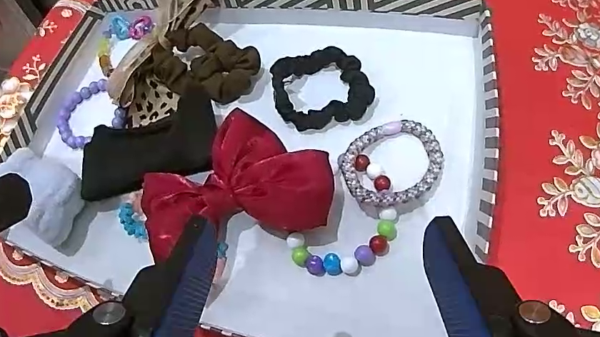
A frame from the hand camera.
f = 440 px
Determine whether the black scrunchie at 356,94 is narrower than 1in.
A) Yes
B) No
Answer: B
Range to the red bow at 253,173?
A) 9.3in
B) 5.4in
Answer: A
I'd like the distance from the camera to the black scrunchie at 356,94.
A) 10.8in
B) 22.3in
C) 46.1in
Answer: A
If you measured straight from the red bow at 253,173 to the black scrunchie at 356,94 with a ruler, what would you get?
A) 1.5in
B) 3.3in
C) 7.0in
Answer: B
